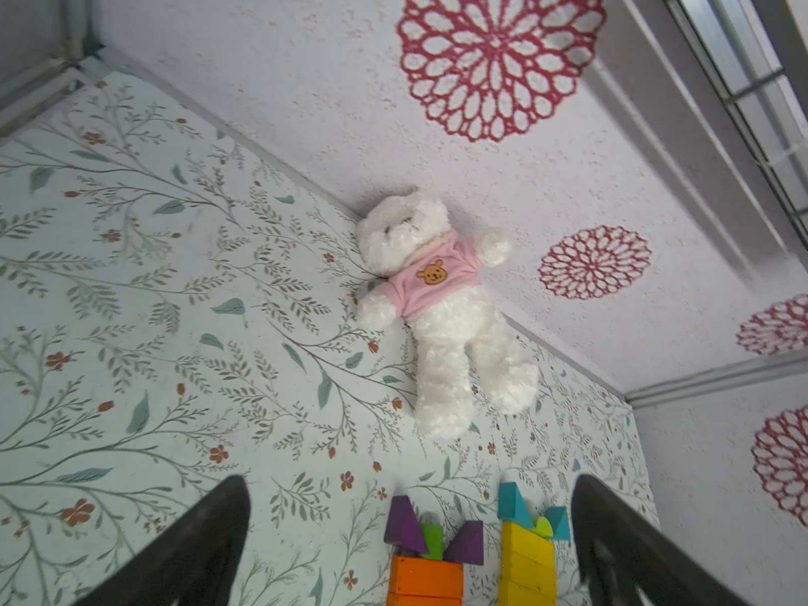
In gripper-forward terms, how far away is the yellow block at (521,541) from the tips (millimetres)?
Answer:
192 millimetres forward.
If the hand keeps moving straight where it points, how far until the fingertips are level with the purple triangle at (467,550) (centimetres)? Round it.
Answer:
16 centimetres forward.
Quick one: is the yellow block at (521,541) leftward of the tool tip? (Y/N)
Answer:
N
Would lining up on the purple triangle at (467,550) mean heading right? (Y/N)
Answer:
Y
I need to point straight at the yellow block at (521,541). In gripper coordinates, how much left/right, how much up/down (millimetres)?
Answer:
135 millimetres right and 363 millimetres down.
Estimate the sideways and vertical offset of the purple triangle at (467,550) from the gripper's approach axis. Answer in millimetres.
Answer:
57 millimetres right and 314 millimetres down.
